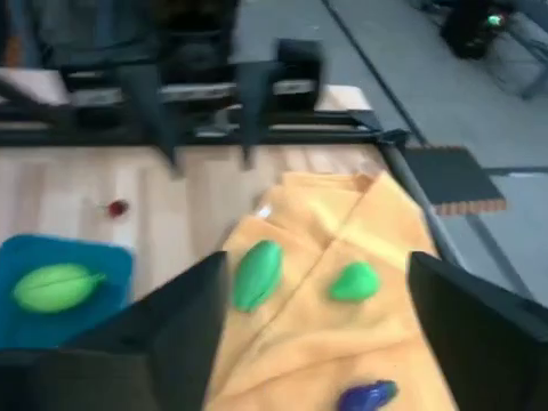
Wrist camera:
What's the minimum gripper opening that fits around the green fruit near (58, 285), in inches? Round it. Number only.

2

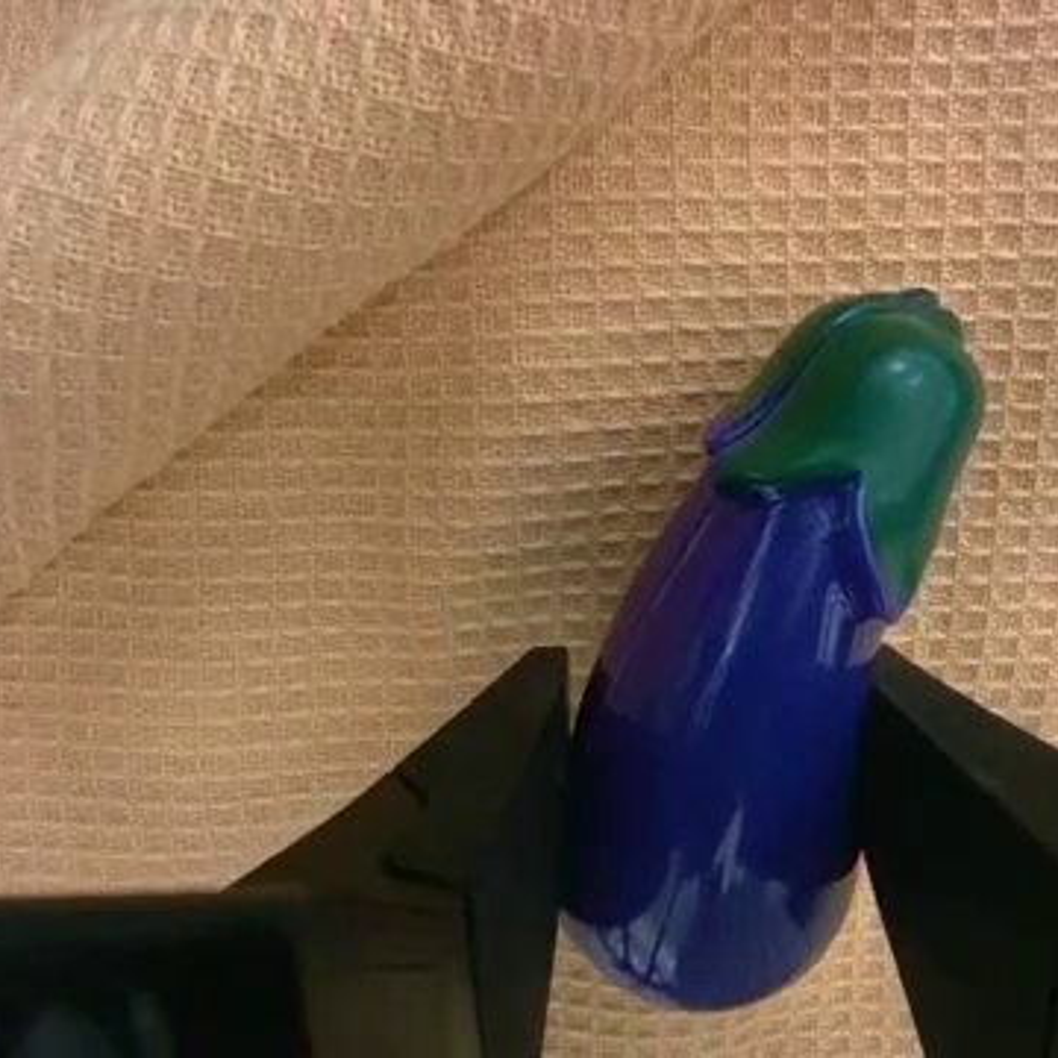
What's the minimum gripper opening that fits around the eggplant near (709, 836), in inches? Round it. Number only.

1

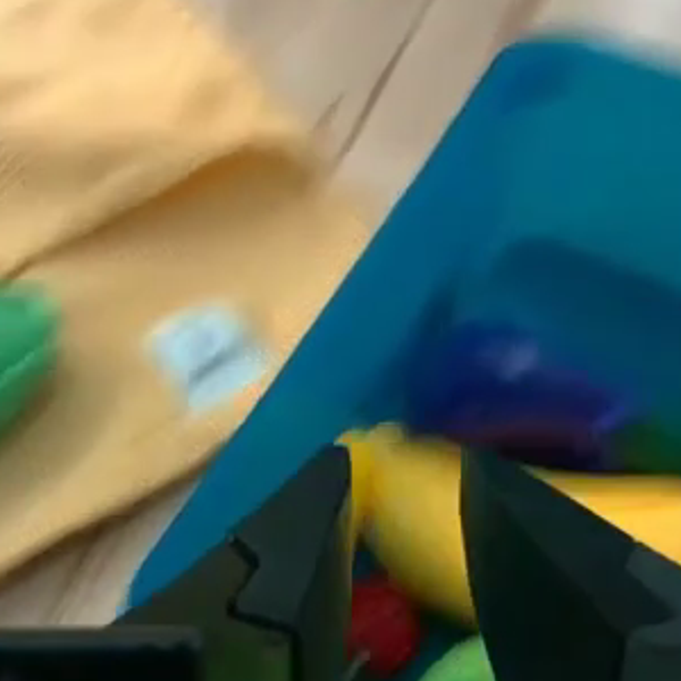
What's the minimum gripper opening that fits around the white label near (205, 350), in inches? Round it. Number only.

1

